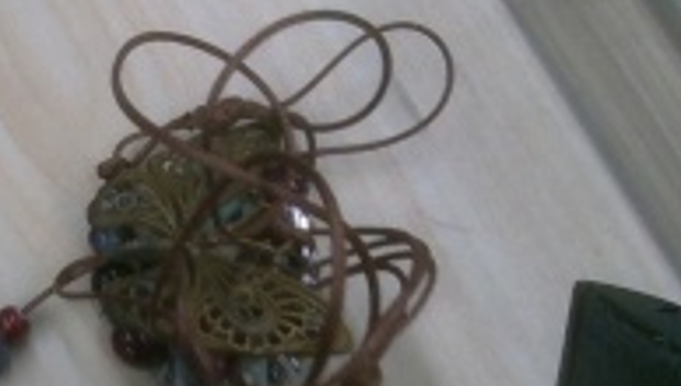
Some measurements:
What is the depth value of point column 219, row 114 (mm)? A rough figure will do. 139
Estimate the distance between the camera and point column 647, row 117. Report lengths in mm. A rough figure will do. 153
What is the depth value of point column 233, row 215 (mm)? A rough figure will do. 125
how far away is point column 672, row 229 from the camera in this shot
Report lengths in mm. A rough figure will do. 149
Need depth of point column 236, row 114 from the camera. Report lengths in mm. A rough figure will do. 139
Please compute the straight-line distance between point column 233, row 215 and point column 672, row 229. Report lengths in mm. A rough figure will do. 79
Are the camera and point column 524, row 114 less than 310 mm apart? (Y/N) Y
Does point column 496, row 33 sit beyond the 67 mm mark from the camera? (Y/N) Y
